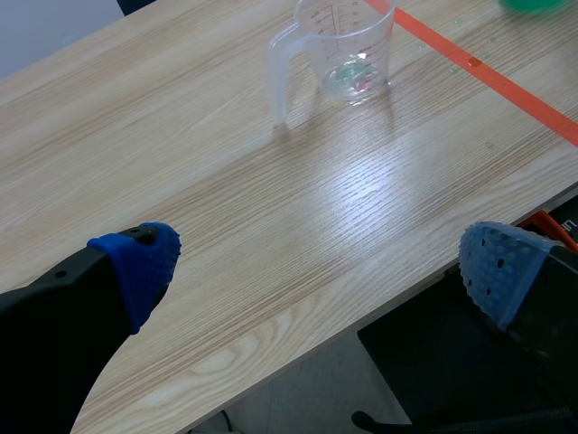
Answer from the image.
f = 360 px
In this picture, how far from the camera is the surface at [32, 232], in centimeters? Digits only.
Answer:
37.4
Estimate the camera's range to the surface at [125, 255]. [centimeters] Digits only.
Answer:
8.7
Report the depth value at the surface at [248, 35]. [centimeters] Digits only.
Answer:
46.9
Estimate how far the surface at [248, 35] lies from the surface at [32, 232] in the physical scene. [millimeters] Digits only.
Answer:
353
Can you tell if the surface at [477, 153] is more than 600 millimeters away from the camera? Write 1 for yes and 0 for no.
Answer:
0
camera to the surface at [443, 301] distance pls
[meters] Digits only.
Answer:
0.458
